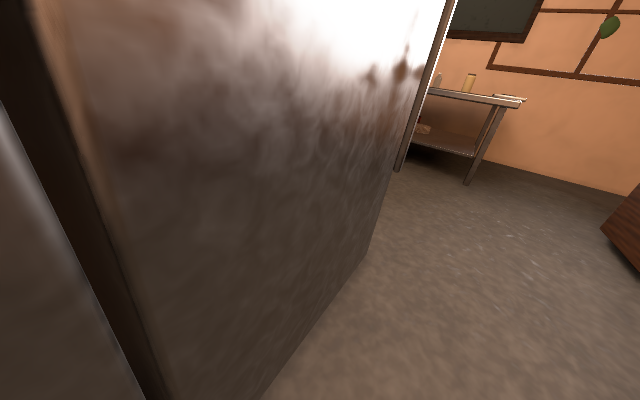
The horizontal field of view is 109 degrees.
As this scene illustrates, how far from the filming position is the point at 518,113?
126.26 inches

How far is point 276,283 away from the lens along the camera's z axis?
0.462 metres

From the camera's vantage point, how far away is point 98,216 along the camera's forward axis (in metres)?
0.184

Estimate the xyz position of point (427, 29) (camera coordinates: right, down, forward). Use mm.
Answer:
(314, -498, 676)

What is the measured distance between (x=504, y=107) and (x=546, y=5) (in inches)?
78.91

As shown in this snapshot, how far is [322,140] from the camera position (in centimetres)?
40.6

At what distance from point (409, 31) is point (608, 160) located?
413.8 centimetres

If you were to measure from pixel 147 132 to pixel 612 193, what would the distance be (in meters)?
4.777

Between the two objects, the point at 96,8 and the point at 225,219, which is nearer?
the point at 96,8

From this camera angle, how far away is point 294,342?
718 mm

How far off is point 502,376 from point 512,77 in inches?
149.14

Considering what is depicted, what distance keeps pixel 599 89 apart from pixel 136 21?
14.710 ft

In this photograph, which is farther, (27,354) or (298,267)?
(298,267)

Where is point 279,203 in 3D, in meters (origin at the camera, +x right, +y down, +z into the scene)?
(-0.064, 0.006, 0.366)

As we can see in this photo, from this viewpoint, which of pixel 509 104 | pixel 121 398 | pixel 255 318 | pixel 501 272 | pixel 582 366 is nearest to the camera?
pixel 121 398

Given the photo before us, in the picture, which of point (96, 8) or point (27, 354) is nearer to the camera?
point (96, 8)

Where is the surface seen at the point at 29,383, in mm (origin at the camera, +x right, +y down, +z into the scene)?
(-219, 138, 175)

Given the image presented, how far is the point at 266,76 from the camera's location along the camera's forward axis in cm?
25.4

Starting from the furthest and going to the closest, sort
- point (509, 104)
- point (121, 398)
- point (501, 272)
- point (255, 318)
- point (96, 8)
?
point (509, 104) > point (501, 272) > point (255, 318) > point (121, 398) > point (96, 8)

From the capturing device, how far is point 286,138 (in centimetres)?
32.1

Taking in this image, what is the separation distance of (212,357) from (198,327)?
9.6 cm

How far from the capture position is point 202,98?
8.04 inches

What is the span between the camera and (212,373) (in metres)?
0.386
